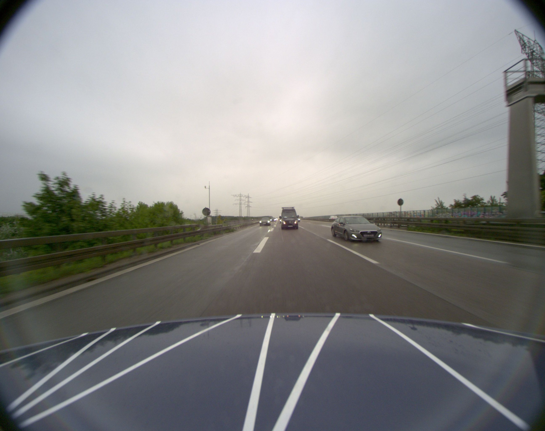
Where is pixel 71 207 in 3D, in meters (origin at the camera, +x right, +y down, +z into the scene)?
(-9.99, -0.48, 9.48)

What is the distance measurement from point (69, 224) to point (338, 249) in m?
12.9

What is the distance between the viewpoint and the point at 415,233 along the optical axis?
14.3m

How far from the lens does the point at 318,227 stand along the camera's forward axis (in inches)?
1011

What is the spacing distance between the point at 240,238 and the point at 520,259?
43.7ft

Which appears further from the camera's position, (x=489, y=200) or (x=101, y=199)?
(x=489, y=200)

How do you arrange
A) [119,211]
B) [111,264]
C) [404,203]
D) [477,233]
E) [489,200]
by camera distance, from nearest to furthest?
[111,264]
[477,233]
[119,211]
[404,203]
[489,200]

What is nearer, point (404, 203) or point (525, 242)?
point (525, 242)

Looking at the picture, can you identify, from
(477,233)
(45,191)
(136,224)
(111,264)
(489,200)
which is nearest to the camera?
(111,264)

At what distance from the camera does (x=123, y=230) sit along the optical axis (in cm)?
1261

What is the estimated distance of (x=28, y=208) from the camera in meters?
9.81

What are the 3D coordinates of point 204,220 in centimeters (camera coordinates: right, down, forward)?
(-816, 28, 2257)

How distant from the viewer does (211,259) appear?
770cm

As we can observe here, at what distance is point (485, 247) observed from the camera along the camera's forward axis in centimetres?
861

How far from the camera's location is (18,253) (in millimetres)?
4293

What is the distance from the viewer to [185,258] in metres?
7.97

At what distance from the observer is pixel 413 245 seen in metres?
9.54

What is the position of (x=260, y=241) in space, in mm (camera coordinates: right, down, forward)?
(-829, 1540, 12537)

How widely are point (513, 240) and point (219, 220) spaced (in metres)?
25.9

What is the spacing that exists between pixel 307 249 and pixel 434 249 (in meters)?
5.56

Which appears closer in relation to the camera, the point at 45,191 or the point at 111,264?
the point at 111,264

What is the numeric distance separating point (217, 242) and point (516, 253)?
14204mm

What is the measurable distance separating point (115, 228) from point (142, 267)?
817 centimetres
